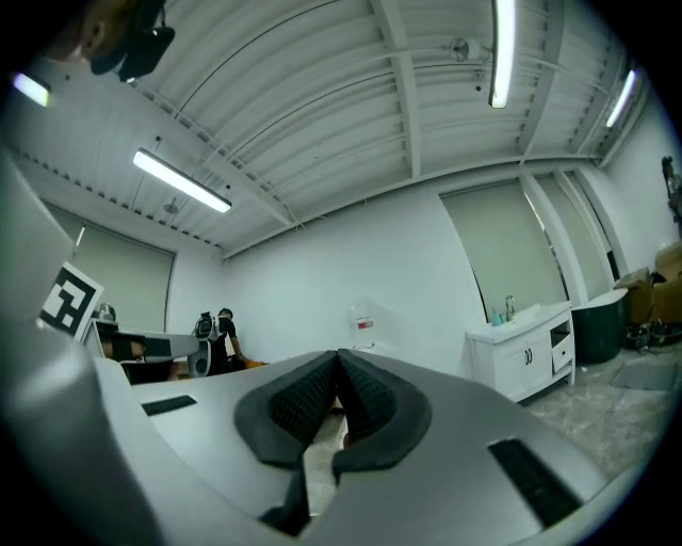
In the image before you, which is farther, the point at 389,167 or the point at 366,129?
the point at 389,167

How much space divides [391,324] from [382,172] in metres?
1.91

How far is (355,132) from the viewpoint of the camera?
4.516ft

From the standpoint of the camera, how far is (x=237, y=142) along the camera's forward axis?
1.21m

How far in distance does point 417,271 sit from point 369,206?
43.91 inches

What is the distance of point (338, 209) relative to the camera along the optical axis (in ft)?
7.68

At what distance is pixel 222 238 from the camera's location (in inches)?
104.66

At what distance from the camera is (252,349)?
2.20 meters

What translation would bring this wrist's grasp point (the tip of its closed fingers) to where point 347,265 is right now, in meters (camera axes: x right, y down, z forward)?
(0.132, -0.087, 1.920)

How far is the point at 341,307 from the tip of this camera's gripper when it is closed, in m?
1.84

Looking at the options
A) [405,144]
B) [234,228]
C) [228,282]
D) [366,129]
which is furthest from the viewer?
[228,282]

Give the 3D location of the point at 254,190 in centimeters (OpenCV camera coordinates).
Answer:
(-101.9, -94.1, 171.8)

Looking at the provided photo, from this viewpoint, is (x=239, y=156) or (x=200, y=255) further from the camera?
(x=200, y=255)

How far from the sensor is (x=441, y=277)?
157.5 cm

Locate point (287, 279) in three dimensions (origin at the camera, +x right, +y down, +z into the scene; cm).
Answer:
(-75.2, 18.1, 231.5)

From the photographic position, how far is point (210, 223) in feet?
7.23

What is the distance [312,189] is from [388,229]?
115.3 cm

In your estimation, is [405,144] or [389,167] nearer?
[405,144]

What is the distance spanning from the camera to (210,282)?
8.588 feet

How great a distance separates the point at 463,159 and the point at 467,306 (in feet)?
6.28

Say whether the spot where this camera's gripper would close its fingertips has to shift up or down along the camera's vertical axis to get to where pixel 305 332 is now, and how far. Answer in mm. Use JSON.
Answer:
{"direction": "down", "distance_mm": 781}

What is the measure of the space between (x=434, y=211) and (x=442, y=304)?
114.4cm

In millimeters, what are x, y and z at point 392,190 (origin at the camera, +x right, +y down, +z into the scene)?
(780, -1104, 2101)

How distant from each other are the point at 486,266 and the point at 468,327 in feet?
2.42

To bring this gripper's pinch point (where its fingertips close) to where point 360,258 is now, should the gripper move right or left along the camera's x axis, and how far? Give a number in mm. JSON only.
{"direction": "right", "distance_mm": 290}

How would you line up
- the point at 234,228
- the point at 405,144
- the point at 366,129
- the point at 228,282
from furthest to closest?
the point at 228,282, the point at 234,228, the point at 405,144, the point at 366,129

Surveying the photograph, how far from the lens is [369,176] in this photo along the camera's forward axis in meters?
1.97
